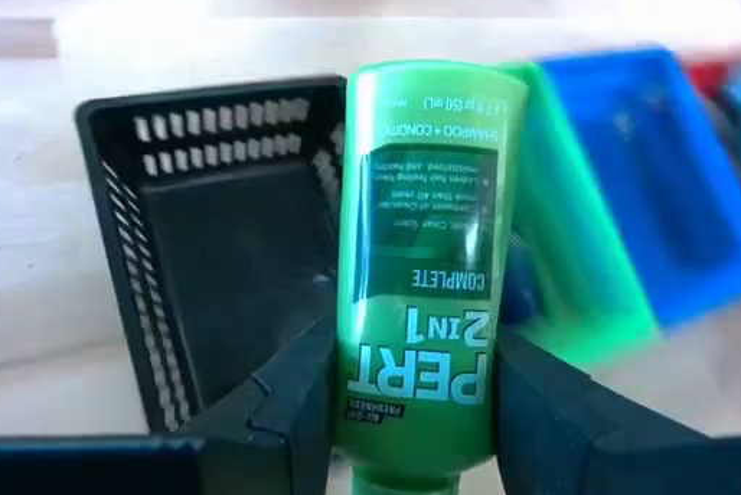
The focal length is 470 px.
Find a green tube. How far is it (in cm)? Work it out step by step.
Position in the image: (434, 110)
Edge pixels: (339, 283), (499, 291)
Span in pixels = sqrt((499 - 339)**2 + (291 - 283)**2) = 160 px
Actual span ~ 2.9 cm
Depth = focal length * actual span / span in pixels = 470 * 2.9 / 160 = 8.5 cm
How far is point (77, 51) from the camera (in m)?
0.23
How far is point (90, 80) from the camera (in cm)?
23.2
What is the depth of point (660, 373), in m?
0.30
